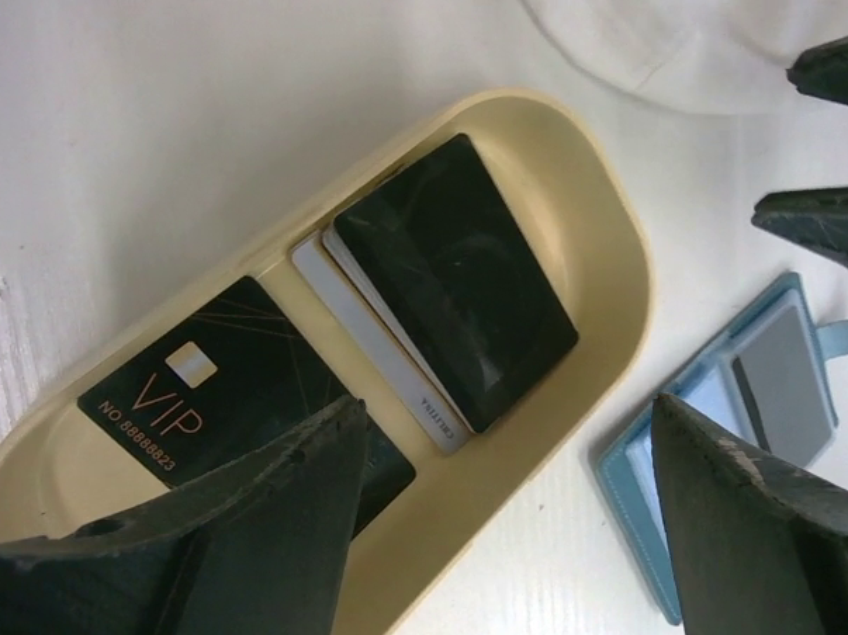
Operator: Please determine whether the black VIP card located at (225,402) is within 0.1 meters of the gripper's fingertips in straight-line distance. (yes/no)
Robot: Yes
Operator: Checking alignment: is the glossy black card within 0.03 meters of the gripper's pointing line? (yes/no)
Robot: Yes
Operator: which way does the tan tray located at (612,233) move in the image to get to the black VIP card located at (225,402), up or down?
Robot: Down
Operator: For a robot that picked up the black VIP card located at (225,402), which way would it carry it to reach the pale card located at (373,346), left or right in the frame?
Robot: Right
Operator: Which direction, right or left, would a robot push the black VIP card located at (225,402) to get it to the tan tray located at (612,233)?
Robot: Right
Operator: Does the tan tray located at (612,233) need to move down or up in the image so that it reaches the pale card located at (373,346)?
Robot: Down
